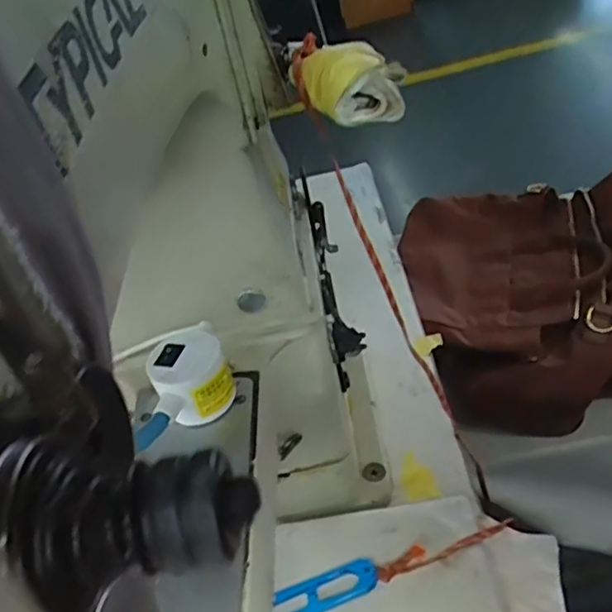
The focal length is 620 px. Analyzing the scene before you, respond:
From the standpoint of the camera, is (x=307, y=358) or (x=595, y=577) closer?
(x=307, y=358)

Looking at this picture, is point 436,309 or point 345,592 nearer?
point 345,592

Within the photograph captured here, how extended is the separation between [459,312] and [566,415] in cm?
16.2

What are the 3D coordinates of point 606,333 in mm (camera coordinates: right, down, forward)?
(299, 28, 620)

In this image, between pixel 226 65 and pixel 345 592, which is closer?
pixel 226 65

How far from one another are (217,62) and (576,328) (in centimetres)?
51.5

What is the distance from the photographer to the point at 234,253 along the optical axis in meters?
0.307

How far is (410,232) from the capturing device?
0.852 m

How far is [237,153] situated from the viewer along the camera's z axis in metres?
0.279

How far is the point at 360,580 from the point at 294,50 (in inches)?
11.45

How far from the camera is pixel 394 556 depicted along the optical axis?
36.8cm

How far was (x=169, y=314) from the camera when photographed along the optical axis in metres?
0.327

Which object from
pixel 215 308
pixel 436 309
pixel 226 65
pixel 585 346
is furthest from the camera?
pixel 436 309

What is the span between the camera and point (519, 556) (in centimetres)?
38.9

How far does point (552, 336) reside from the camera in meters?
0.652

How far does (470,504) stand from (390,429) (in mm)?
86

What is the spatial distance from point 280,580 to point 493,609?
12.3cm

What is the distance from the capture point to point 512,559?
38.4 cm

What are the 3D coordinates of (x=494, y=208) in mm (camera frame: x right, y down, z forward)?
(258, -133, 851)

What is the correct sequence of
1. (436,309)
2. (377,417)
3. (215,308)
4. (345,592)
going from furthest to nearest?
(436,309) > (377,417) > (345,592) > (215,308)

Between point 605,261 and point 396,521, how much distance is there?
1.580ft

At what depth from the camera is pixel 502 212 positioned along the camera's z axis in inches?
32.87

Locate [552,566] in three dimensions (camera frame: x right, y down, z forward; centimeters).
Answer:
(15.4, 16.3, 38.9)
